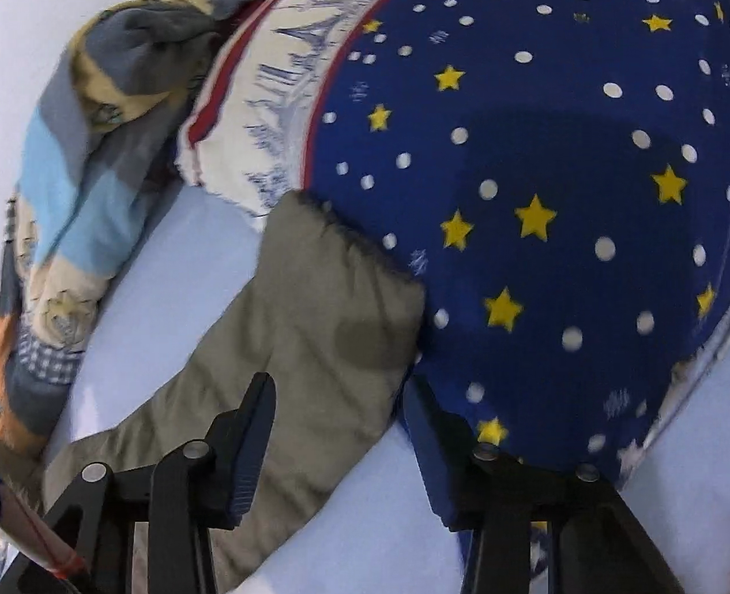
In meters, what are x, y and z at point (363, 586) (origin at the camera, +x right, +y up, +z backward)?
(0.003, -0.172, -0.159)

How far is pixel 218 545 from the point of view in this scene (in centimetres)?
18.4

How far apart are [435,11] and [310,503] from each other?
1.005ft

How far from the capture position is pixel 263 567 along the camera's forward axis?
0.609 feet

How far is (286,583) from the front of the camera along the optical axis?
0.175 meters

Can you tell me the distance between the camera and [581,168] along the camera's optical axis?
0.117 m

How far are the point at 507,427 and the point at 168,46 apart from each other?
0.476 meters

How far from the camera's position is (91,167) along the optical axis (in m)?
0.305

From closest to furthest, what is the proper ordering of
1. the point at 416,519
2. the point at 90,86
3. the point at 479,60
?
the point at 479,60
the point at 416,519
the point at 90,86

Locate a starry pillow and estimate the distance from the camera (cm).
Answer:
[546, 152], 12.5 cm

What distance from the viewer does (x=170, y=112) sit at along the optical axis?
13.85 inches

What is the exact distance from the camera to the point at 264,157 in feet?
0.963

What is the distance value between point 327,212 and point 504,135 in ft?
0.386

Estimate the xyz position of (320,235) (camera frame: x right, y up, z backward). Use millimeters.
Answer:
(-26, 35, -203)

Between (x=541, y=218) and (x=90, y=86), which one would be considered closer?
(x=541, y=218)

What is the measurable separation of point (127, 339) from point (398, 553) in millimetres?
391

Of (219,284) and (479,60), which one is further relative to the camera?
(219,284)

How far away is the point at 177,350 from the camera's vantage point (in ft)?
1.031
